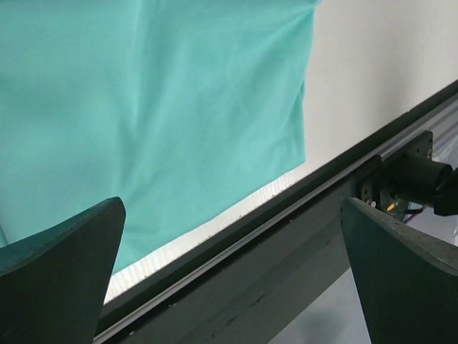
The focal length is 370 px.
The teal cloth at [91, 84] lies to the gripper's left.
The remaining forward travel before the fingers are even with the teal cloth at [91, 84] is 0.084 meters.
